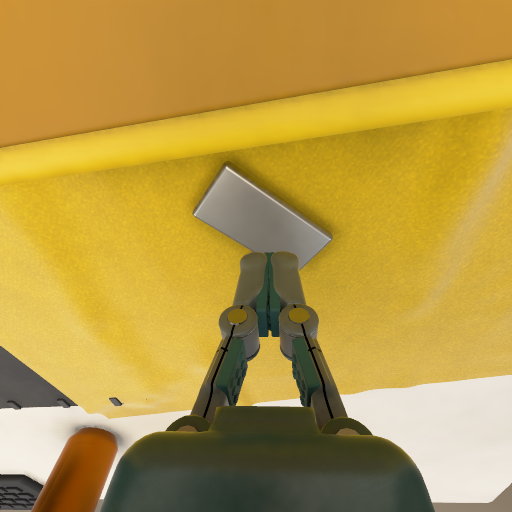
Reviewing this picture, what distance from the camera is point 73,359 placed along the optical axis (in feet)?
0.87

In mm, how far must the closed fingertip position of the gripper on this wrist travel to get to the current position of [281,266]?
10

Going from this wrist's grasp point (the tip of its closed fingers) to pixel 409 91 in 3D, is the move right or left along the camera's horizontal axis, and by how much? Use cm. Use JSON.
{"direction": "right", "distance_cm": 3.2}

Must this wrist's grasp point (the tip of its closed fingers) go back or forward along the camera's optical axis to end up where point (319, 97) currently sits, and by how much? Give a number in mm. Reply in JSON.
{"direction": "back", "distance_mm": 48}

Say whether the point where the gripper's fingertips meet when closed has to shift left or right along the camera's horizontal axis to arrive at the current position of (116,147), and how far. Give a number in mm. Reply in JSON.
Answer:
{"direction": "left", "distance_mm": 45}

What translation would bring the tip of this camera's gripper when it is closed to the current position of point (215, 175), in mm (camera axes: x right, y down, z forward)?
(-28, -55, 38)

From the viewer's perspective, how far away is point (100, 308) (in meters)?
0.23

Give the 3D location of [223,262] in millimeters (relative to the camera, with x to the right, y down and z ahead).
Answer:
(-23, 5, 200)

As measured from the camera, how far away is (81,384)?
29.0 cm

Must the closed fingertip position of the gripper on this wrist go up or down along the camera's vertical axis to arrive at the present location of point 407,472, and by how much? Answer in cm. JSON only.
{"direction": "down", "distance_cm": 2.6}

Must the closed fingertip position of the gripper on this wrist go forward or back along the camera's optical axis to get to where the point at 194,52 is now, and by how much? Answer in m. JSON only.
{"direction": "back", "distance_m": 0.056}

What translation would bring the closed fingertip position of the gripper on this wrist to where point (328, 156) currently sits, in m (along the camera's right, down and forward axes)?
(0.033, -0.064, 0.034)

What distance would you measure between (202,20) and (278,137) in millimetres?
31

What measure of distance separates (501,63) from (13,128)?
121 mm

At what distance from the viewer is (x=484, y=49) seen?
6.1 centimetres

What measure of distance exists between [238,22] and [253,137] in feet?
0.08

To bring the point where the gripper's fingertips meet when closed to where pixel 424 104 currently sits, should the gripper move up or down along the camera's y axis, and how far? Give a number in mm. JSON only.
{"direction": "up", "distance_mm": 49}

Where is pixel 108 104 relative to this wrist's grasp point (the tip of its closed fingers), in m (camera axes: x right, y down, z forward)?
(-0.042, -0.048, -0.049)

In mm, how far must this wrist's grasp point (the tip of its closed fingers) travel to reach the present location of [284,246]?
63

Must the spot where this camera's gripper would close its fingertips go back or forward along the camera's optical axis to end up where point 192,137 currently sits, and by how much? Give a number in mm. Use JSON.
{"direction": "back", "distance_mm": 41}
